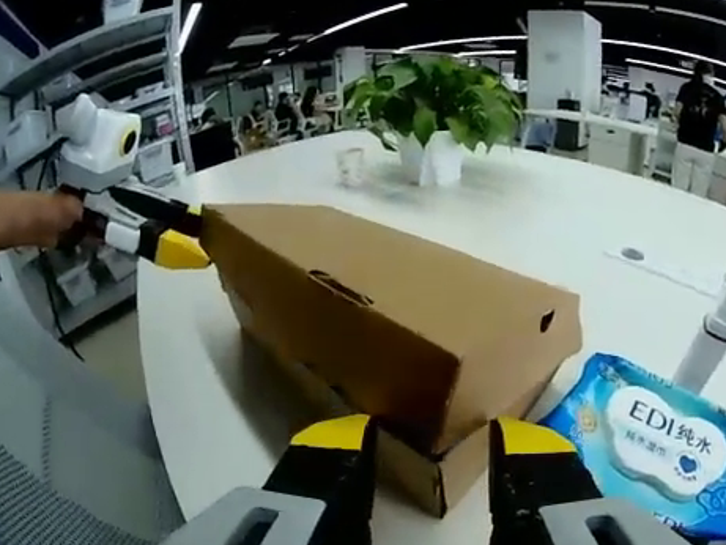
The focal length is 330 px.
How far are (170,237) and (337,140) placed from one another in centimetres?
142.7

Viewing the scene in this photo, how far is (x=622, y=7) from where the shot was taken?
8.453 feet

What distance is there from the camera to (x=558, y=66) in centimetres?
374.2

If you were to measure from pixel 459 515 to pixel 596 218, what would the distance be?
555 mm

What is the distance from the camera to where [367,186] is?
2.498 ft

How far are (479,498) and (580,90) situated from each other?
5.497 m

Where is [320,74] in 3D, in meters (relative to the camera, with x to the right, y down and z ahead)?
(-1.074, -4.071, 6.058)

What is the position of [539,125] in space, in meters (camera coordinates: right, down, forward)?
(2.094, -1.836, 3.373)

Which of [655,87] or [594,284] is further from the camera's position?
[655,87]

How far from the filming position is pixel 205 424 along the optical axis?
0.251m

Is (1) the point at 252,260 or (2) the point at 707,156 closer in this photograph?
(1) the point at 252,260

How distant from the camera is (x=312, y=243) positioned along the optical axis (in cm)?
18.3

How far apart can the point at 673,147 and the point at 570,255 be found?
2735mm

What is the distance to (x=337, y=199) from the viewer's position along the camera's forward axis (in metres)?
0.704

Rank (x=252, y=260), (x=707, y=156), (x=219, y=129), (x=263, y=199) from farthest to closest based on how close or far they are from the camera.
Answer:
(x=219, y=129)
(x=707, y=156)
(x=263, y=199)
(x=252, y=260)

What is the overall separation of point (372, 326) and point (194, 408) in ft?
0.836

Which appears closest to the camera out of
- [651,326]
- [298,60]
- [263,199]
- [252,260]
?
[252,260]

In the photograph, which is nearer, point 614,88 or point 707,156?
point 707,156

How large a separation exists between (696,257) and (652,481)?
18.11 inches

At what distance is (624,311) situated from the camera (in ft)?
0.933

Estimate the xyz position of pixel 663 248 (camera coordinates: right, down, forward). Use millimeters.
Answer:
(478, -37, 373)

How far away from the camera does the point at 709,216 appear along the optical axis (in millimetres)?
448

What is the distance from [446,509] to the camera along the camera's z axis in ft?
0.518
